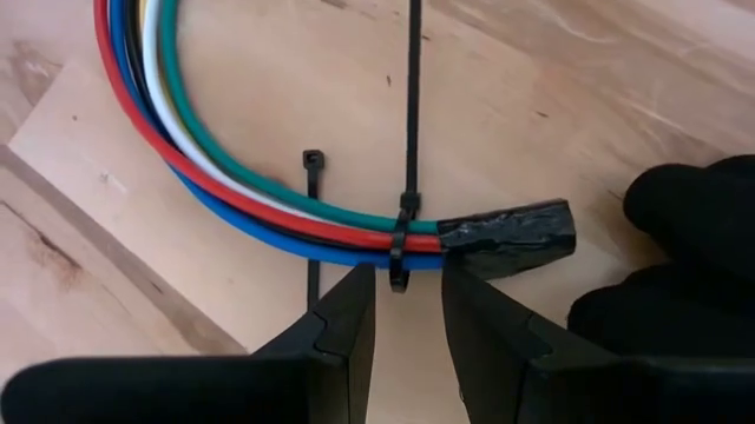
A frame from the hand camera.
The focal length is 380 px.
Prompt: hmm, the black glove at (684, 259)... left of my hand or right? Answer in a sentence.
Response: To line up with the black glove at (684, 259), the gripper must shift right.

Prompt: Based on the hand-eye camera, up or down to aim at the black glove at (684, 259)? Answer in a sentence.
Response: In the wrist camera frame, the gripper points at the black glove at (684, 259) by going up.

